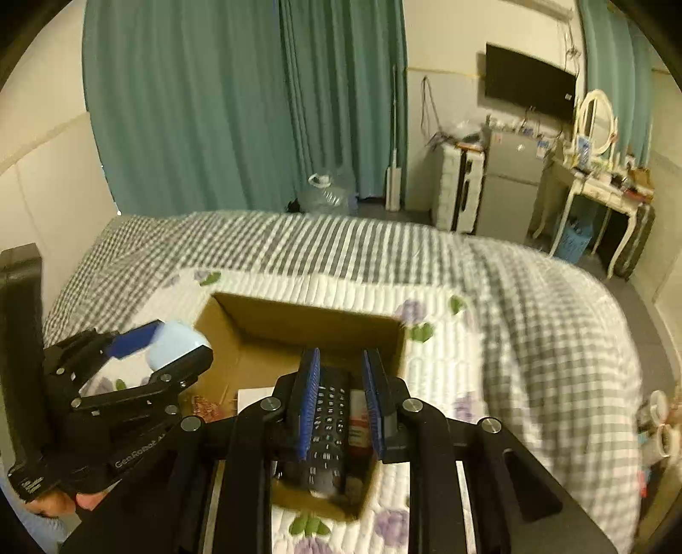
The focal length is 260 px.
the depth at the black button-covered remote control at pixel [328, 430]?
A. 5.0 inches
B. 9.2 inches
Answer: B.
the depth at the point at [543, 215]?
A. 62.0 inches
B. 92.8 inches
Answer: A.
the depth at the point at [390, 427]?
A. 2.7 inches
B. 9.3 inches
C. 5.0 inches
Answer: A.
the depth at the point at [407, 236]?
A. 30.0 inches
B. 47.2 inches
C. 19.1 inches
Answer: C.
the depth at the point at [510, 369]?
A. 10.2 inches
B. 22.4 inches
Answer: A.
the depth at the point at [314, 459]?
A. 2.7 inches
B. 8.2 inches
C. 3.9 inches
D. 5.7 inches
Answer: B.
